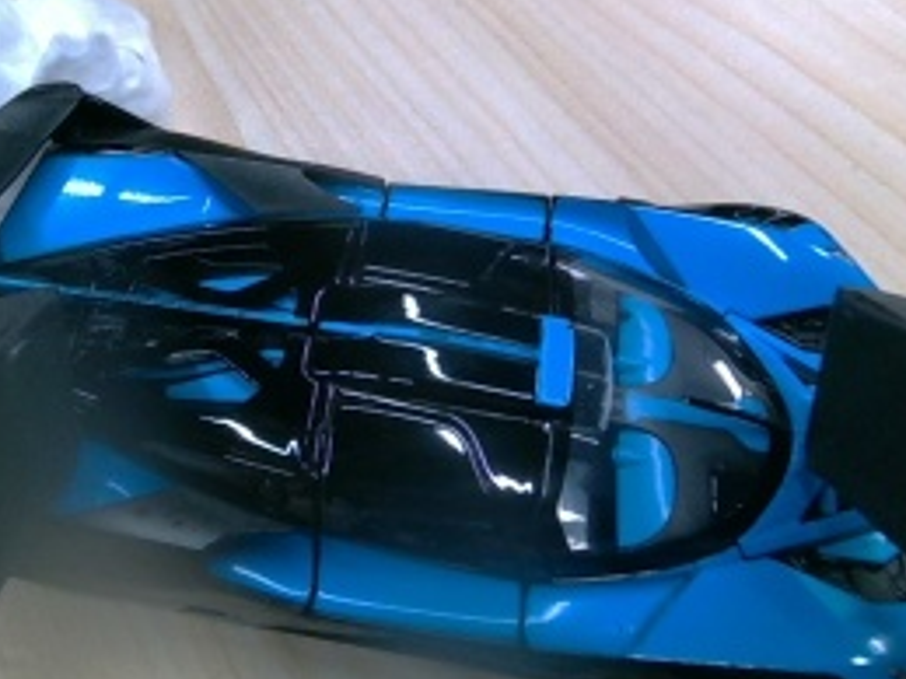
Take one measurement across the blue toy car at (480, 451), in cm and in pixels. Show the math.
True span ≈ 6.2 cm
Edge pixels: (455, 639), (515, 195)
Span in the image = sqrt((515 - 455)^2 + (639 - 195)^2) = 448 px
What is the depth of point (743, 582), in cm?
8.8
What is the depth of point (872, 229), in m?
0.14
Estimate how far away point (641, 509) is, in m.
0.09
